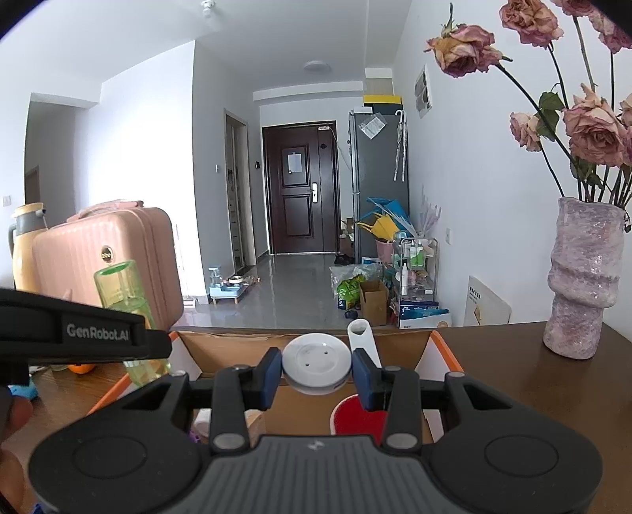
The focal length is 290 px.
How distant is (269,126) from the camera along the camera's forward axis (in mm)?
4122

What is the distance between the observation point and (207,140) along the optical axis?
2600 millimetres

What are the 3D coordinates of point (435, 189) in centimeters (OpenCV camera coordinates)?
(80.7, -65.4, 181.4)

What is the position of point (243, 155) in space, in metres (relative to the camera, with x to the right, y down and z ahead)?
(-1.012, -1.784, 3.659)

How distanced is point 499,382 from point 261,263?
4.214 meters

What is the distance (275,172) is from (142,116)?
2454mm

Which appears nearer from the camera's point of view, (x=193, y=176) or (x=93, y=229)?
(x=93, y=229)

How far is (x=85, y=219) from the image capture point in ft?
1.164

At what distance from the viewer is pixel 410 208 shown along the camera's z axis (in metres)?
2.681

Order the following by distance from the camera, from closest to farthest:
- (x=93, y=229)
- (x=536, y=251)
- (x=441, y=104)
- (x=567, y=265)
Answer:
(x=567, y=265) < (x=93, y=229) < (x=536, y=251) < (x=441, y=104)

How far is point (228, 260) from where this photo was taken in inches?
130.80

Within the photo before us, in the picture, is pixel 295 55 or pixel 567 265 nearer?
pixel 567 265

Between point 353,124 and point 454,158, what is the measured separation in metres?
1.509

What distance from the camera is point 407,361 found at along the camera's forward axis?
338 millimetres

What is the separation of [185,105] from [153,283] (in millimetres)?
2631

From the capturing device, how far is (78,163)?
241.1 centimetres

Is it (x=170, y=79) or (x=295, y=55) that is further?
(x=295, y=55)

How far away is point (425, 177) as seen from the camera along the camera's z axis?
2.045m

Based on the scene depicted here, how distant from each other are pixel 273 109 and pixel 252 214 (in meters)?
1.817

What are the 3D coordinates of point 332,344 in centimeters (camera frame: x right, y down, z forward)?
(0.8, 3.1, 15.4)

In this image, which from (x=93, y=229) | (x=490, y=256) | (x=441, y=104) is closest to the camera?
(x=93, y=229)

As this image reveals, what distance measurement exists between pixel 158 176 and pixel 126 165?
1.548 ft

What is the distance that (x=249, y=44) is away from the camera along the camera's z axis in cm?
225.6
